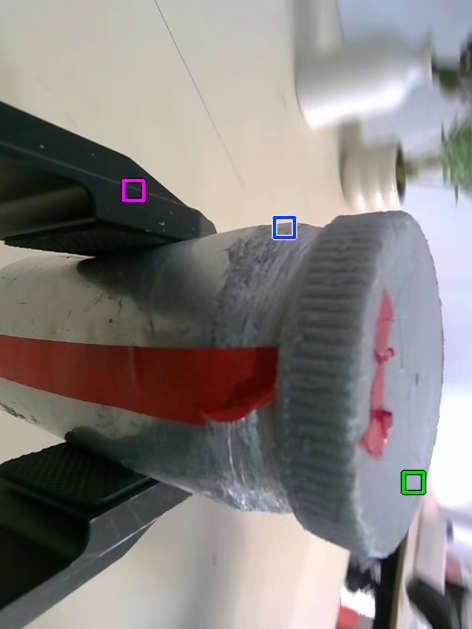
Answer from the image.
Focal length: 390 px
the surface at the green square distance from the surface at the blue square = 5.1 cm.
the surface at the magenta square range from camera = 6.3 cm.
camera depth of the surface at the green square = 6.9 cm.
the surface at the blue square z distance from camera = 6.1 cm.
